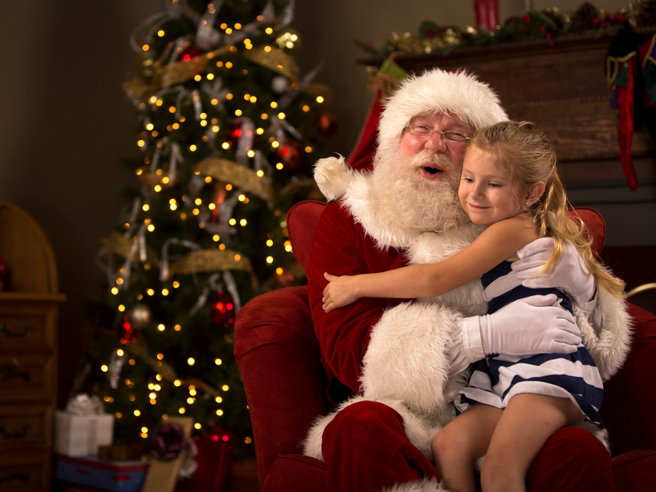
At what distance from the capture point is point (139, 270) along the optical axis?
3395 mm

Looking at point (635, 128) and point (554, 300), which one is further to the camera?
point (635, 128)

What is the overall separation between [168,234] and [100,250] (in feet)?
2.26

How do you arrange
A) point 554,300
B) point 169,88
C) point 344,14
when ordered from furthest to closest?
1. point 344,14
2. point 169,88
3. point 554,300

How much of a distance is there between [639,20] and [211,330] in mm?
2546

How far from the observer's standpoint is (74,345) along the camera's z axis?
393 cm

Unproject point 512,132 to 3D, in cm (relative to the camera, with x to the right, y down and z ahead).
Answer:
(47, -29, 163)

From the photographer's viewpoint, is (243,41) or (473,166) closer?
(473,166)

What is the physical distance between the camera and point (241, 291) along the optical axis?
10.9 ft

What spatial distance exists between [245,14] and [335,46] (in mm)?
984

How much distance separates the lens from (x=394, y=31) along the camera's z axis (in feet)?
13.7

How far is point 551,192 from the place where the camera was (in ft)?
5.58

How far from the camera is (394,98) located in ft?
6.83

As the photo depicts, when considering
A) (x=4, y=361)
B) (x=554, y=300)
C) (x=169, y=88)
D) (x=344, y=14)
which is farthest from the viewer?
(x=344, y=14)

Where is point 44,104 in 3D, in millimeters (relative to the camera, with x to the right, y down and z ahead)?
(-1678, -841, 3853)

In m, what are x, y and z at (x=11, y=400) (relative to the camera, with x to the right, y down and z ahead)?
(-1.43, 0.70, 2.93)

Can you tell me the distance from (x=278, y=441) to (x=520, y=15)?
304 cm

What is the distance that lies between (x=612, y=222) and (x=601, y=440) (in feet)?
6.04

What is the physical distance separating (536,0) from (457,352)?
9.56 ft

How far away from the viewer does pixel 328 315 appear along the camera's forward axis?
175cm

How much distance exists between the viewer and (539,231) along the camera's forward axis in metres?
1.64

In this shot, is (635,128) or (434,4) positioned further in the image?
(434,4)

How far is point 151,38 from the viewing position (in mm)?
3635
